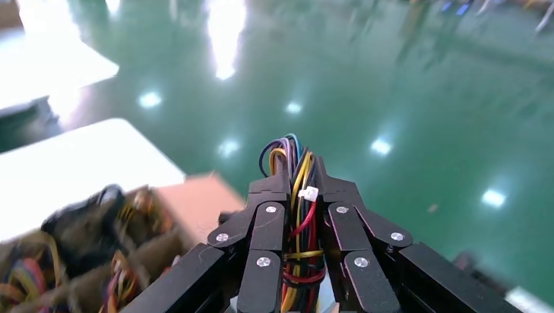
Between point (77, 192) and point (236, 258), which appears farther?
point (77, 192)

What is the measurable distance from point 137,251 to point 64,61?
4.401 feet

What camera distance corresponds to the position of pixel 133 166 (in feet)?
3.22

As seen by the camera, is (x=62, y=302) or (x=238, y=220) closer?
(x=238, y=220)

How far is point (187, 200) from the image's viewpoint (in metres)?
0.55

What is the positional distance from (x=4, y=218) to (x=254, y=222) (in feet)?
3.07

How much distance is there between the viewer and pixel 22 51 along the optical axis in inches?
57.62

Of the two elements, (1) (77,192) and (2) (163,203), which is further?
(1) (77,192)

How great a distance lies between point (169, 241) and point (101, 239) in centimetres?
9.7

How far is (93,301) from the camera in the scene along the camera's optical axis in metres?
0.43

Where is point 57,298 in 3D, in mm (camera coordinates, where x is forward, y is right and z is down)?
(401, -271, 176)

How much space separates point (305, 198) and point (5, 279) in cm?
48.5

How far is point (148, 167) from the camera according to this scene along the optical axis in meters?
0.99

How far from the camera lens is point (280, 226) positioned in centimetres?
10.7

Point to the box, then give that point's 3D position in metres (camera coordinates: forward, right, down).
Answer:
(90, 275), at (0.429, -0.246, 0.157)

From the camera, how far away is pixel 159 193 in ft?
1.78

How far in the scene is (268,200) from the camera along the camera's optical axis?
12.5 centimetres

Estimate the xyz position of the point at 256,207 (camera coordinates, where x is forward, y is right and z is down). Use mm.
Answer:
(120, -7, 18)

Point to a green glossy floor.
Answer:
[409, 78]
